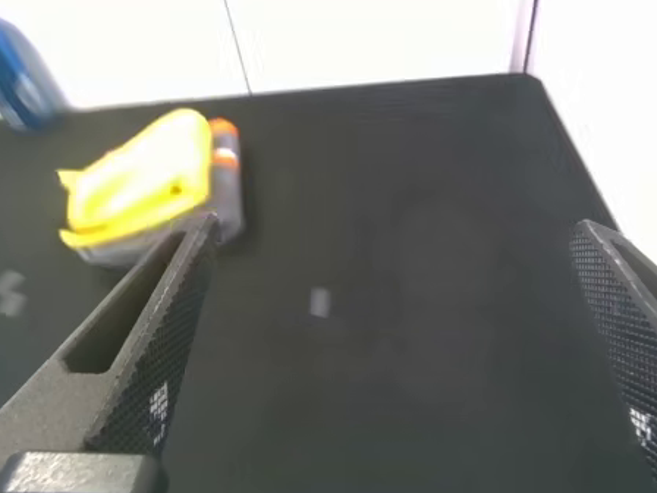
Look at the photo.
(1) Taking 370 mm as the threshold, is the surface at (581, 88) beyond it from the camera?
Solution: yes
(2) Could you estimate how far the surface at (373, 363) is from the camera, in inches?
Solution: Looks like 15.0 in.
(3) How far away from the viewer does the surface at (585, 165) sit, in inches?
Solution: Maybe 20.7 in.
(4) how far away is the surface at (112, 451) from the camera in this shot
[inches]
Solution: Its depth is about 3.0 in.
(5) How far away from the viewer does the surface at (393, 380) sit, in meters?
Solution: I'd estimate 0.368 m.
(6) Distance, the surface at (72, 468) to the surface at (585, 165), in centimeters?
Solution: They're about 57.8 cm apart.
